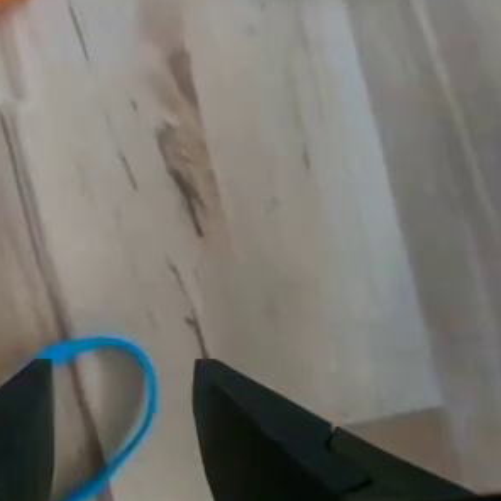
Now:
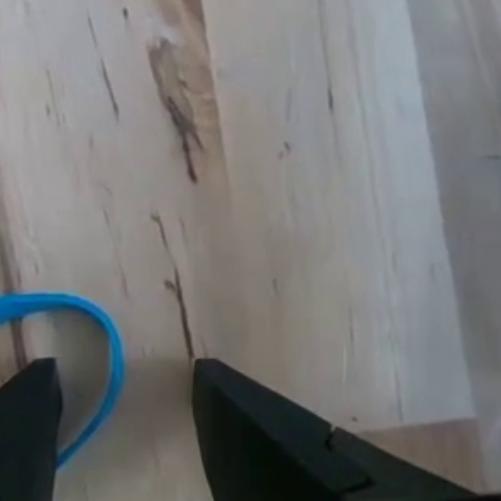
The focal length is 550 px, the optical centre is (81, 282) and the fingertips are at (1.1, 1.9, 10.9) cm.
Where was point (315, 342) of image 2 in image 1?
[308, 354]
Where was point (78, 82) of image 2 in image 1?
[102, 165]
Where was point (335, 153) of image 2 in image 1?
[313, 203]
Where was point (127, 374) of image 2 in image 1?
[161, 391]
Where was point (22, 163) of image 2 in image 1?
[64, 235]
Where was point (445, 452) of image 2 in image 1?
[421, 435]
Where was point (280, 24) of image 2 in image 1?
[259, 105]
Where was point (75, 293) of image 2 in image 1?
[115, 335]
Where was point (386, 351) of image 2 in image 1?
[367, 357]
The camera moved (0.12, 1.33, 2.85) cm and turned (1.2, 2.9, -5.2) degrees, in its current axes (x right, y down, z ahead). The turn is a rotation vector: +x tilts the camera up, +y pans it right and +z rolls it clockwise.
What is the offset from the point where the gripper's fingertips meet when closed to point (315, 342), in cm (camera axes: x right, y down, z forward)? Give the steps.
In image 1: (308, 354)
Lens distortion: small
Without the rotation = (308, 354) rotated by (-1.2, -2.9, 5.2) degrees = (269, 383)
Shift in x = 269 - 315 = -46 px
Pixels from centre = 269 - 81 = 188 px
Depth = (focal length × move right - pixels from centre × move ahead) / shift = (550 × 0.12 - 188 × 2.85) / (-46) = (66 - 535.8) / (-46) = -469.8 / (-46) = 10.2 cm
Right of the camera = (x - centre x) × depth / focal length = (315 - 81) × 10.2 / 550 = 4.3 cm
Down from the camera = (y - centre y) × depth / focal length = (342 - 282) × 10.2 / 550 = 1.1 cm
From the fingertips = (right, down, depth) - fingertips = (4.3, 1.1, 10.2) - (1.1, 1.9, 10.9) = (3.2, -0.8, -0.7) cm
Between the fingers? maybe
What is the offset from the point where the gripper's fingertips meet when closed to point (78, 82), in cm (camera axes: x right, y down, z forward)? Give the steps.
In image 1: (102, 165)
Lens distortion: small
Without the rotation = (102, 165) rotated by (-1.2, -2.9, 5.2) degrees = (84, 178)
Shift in y = 178 - 82 = 96 px
Pixels from centre = 178 - 282 = -104 px
Depth = (focal length × move down - pixels from centre × move ahead) / shift = (550 × 1.33 - (-104) × 2.85) / 96 = (731.5 - (-296.4)) / 96 = 1027.9 / 96 = 10.7 cm
Right of the camera = (x - centre x) × depth / focal length = (78 - 81) × 10.7 / 550 = -0.1 cm
Down from the camera = (y - centre y) × depth / focal length = (82 - 282) × 10.7 / 550 = -3.9 cm
From the fingertips = (right, down, depth) - fingertips = (-0.1, -3.9, 10.7) - (1.1, 1.9, 10.9) = (-1.2, -5.8, -0.2) cm
Between the fingers? no
